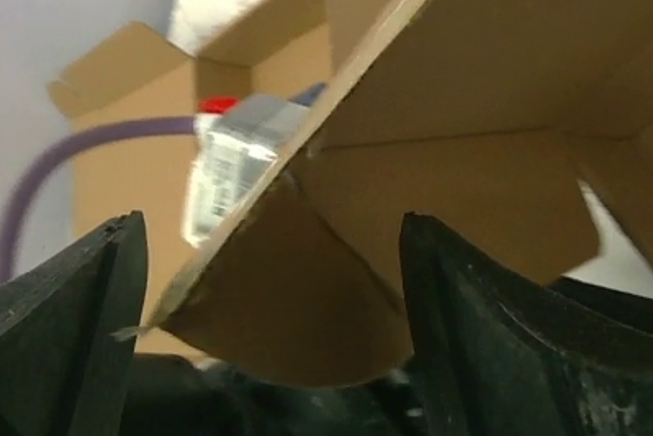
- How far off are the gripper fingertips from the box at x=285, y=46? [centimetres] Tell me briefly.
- My estimate: 41.9 cm.
